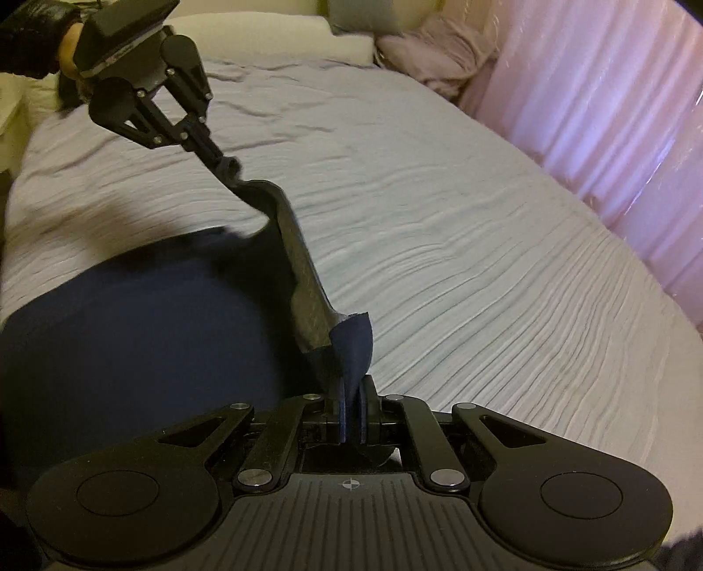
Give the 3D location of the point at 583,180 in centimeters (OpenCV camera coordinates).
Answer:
(113.5, -62.8, 123.7)

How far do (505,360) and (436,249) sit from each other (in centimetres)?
22.1

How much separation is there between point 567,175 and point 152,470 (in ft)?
5.878

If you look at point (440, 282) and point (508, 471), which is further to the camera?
point (440, 282)

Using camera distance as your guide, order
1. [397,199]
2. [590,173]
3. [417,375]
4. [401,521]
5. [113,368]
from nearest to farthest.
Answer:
[401,521], [113,368], [417,375], [397,199], [590,173]

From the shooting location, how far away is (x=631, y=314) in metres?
0.608

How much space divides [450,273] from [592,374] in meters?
0.330

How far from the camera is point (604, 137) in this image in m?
1.055

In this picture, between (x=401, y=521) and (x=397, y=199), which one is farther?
(x=397, y=199)

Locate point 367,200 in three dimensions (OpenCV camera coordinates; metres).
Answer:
(0.023, -0.193, 0.575)

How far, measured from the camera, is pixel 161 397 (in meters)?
0.281

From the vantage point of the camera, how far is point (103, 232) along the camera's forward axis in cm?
38.5

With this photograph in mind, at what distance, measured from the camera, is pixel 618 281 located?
0.675 m

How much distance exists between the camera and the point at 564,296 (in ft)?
1.859

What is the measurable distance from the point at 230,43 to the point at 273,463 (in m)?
1.256

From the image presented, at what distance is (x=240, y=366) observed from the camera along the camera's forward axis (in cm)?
32.6

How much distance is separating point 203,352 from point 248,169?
0.383 meters

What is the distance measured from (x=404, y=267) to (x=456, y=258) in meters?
0.112

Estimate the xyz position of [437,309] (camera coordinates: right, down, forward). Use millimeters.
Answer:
(121, 4, 465)

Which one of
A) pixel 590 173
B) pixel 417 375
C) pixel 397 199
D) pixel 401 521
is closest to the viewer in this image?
pixel 401 521

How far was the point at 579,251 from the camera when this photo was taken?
695mm

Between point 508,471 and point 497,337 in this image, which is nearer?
point 508,471

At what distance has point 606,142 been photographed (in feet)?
3.476
